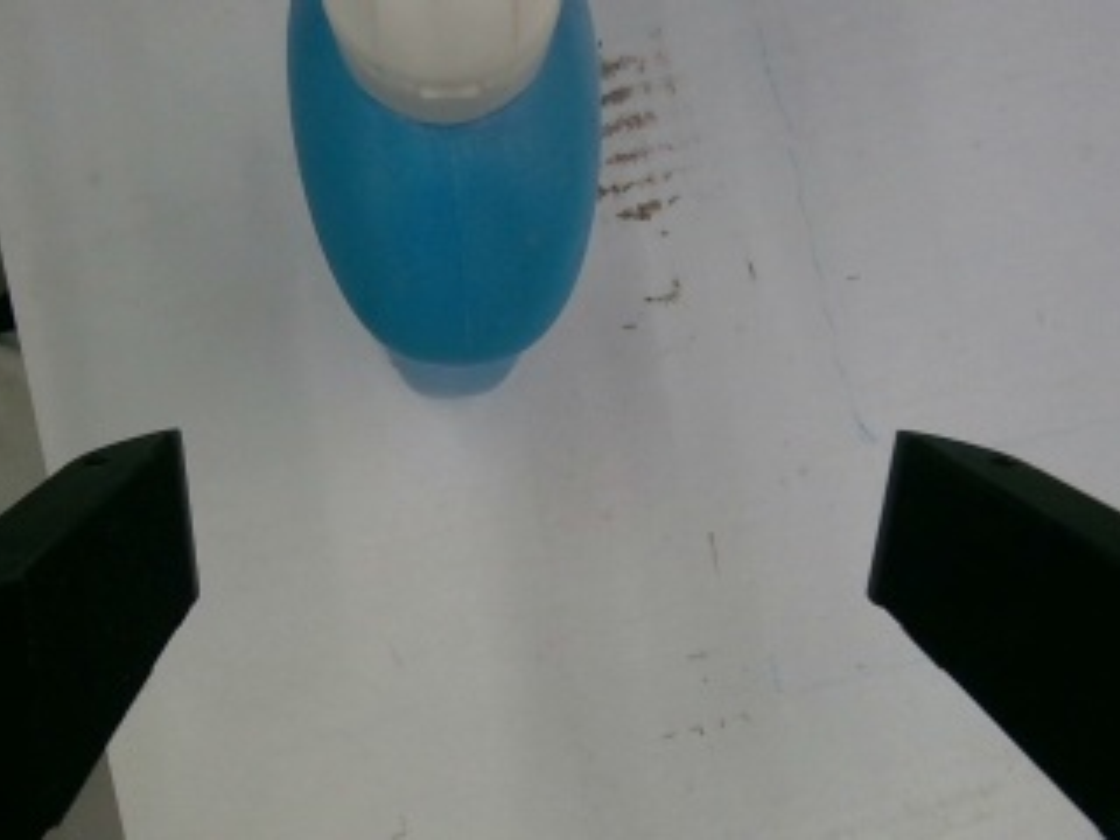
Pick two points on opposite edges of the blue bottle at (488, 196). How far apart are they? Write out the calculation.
Physical span ≈ 4.8 cm
Opposite edges: (309, 196), (593, 196)
Span in the image = 593 - 309 = 284 px
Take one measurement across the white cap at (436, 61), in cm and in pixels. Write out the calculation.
Physical span ≈ 2.6 cm
Opposite edges: (348, 61), (540, 61)
Span in the image = 540 - 348 = 192 px
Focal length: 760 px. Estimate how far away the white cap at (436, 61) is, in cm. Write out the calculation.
Depth = focal length * physical span / span in the image = 760 * 2.6 / 192 = 10.3 cm
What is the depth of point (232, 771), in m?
0.282
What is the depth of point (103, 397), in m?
0.285
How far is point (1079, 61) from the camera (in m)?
0.292
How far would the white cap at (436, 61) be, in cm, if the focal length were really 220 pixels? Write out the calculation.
Depth = focal length * physical span / span in the image = 220 * 2.6 / 192 = 3.0 cm
